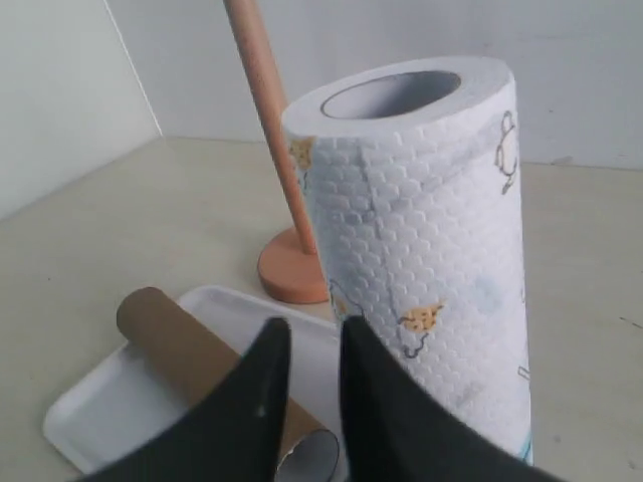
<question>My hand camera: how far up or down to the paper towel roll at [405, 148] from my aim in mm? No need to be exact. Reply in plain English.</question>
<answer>In the wrist camera image, the vertical offset of the paper towel roll at [405, 148] from the gripper's pointing line is 40 millimetres up.</answer>
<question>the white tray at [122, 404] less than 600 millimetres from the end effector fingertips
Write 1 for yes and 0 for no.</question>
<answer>1</answer>
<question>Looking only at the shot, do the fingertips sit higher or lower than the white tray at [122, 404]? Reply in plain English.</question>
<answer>In the shot, the fingertips appear higher than the white tray at [122, 404].</answer>
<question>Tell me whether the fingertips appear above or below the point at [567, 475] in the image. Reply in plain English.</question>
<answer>The fingertips appear above the point at [567, 475] in the image.</answer>
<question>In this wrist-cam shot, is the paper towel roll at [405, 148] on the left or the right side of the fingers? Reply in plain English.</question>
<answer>Horizontally, the paper towel roll at [405, 148] is offset from the gripper to the right.</answer>
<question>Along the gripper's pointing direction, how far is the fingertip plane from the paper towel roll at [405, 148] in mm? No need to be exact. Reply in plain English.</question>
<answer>Depth-wise, along the approach, the paper towel roll at [405, 148] lies in front of the fingers by 46 millimetres.</answer>
